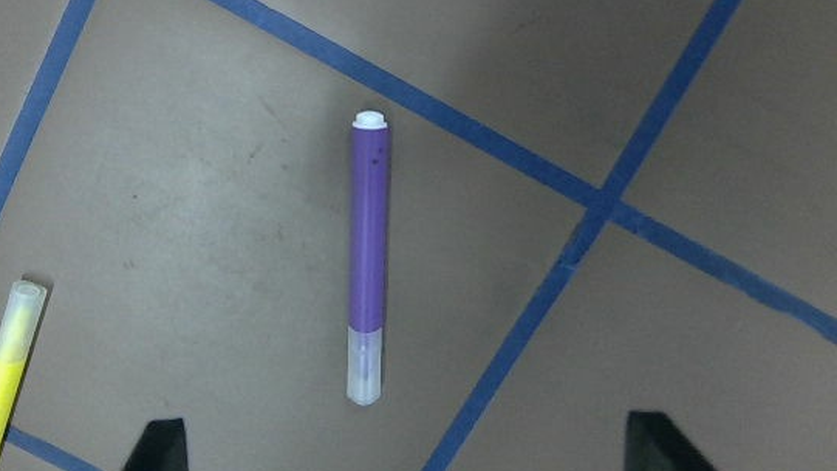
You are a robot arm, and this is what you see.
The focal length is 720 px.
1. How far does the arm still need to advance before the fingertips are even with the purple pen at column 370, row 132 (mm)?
approximately 151 mm
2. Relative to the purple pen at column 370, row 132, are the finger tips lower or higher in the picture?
lower
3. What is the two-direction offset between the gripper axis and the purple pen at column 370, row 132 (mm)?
left: 3 mm; up: 58 mm
